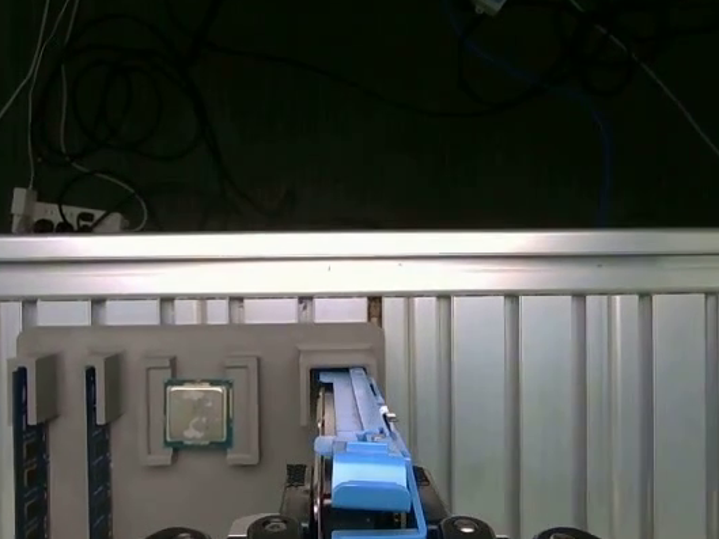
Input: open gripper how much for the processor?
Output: 3.6 centimeters
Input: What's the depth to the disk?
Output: 20.2 centimeters
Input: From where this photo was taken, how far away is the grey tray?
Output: 30.2 centimeters
